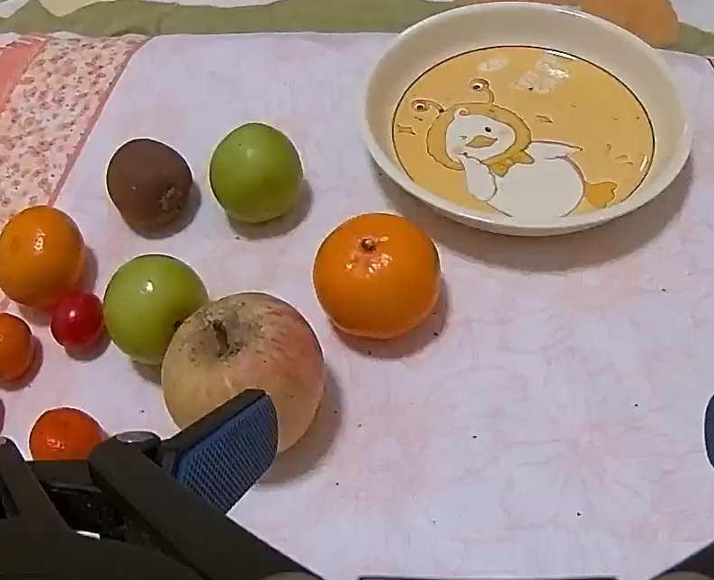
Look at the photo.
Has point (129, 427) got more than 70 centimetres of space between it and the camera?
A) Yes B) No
B)
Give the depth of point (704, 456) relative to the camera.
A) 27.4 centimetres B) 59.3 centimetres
A)
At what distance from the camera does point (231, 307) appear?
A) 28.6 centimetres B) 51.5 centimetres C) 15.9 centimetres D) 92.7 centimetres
A)
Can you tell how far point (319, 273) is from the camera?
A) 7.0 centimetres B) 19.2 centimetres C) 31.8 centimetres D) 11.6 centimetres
C)
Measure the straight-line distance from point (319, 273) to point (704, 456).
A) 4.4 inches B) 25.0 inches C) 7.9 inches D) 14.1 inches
C)
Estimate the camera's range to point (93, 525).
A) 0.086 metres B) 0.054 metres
A)
